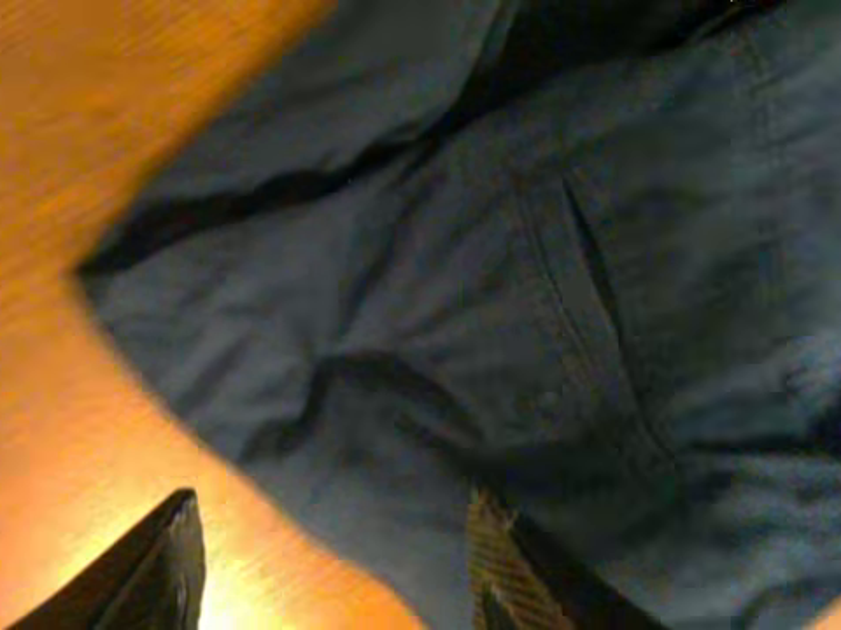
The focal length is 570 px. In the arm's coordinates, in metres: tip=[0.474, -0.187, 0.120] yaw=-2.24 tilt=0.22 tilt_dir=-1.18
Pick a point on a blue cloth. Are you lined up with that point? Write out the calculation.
Blue cloth: pixel (514, 300)
Going straight down, the gripper lands at: (302, 318)
Offset right in the picture ~ 0.084 m
Offset up in the picture ~ 0.005 m
Picture right, in the arm's axes = (cos(yaw), sin(yaw)) = (cos(-2.24), sin(-2.24)) = (-0.620, -0.784)
Picture up, in the arm's axes = (-sin(yaw), cos(yaw)) = (0.784, -0.620)
Move = offset right * picture right + offset up * picture up = 0.084 * (-0.620, -0.784) + 0.005 * (0.784, -0.620) = (-0.048, -0.069) m
New position = tip + move = (0.474, -0.187) + (-0.048, -0.069) = (0.426, -0.256) m
Length of the move = sqrt((-0.048)**2 + (-0.069)**2) = 0.084 m
Lined up (within 0.02 m)? 0.084 >= 0.02, so no
